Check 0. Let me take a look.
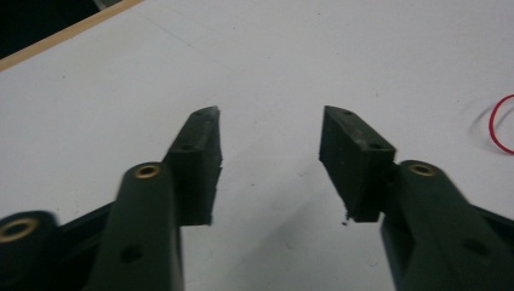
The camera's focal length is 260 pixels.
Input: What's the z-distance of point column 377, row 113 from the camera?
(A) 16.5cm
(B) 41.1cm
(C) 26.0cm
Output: A
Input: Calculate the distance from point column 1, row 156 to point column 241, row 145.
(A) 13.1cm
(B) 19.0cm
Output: B
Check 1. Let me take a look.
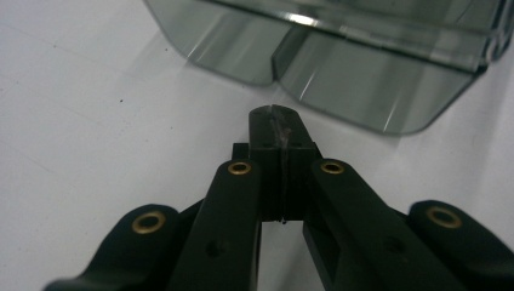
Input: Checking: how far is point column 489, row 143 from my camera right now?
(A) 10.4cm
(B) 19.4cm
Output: A
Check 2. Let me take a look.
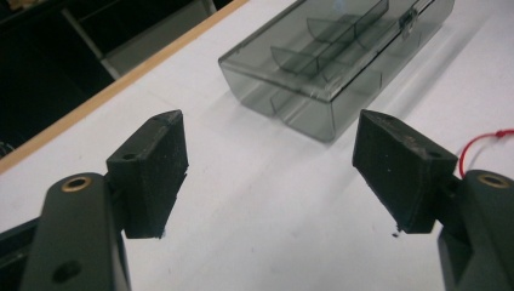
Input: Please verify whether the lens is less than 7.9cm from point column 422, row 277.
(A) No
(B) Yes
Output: A
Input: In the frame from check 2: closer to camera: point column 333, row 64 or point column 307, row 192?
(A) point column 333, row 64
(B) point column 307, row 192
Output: B
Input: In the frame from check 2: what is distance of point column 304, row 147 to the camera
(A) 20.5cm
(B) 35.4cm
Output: A
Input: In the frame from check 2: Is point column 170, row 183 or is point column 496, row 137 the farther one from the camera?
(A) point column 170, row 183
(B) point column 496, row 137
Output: B
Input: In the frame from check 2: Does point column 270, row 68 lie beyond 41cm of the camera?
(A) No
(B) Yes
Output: A
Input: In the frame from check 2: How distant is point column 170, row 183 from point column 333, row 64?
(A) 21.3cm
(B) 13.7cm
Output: A
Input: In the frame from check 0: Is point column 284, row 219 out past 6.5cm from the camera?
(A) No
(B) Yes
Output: B
